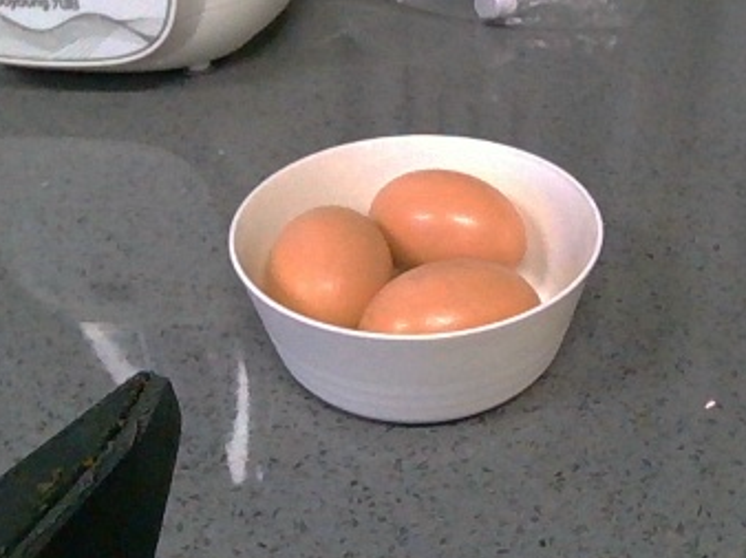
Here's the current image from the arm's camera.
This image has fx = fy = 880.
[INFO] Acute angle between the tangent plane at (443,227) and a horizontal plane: 39 degrees
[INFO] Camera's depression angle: 36 degrees
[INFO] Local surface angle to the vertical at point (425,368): 15 degrees
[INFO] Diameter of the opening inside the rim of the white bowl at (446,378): 4.3 in
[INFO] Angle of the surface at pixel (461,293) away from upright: 78 degrees
